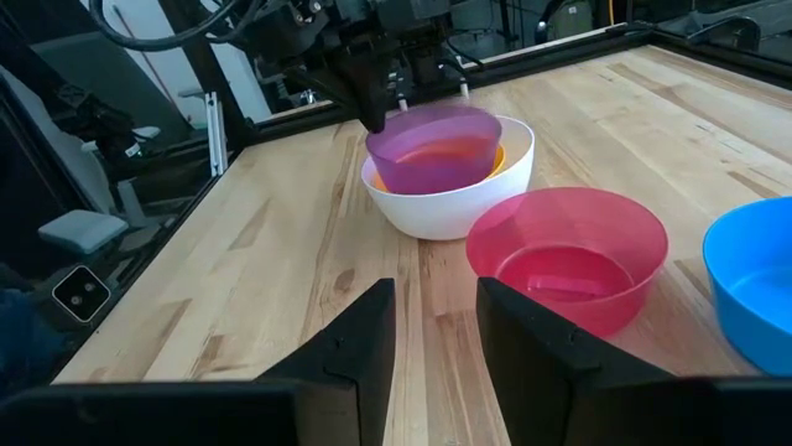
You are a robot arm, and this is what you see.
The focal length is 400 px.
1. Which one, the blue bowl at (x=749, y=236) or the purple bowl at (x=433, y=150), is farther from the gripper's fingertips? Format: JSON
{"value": "purple bowl"}
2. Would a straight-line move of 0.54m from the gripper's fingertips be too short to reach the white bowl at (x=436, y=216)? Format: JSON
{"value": false}
